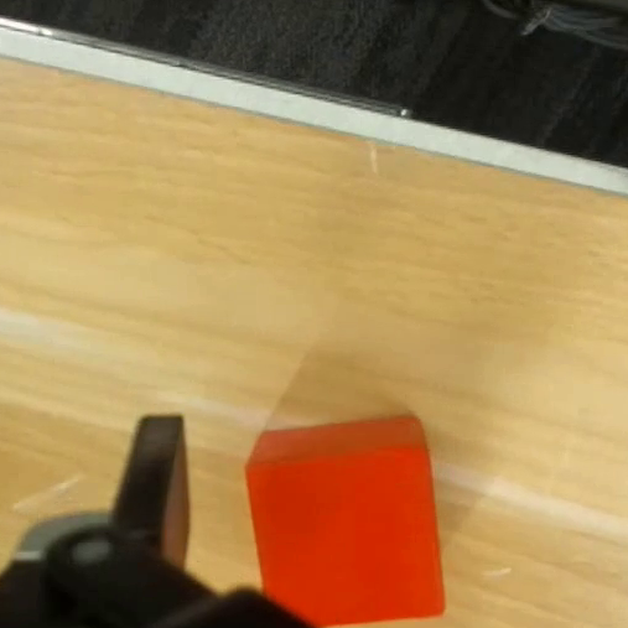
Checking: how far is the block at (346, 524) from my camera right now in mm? 195 mm.
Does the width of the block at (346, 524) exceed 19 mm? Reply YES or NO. YES.
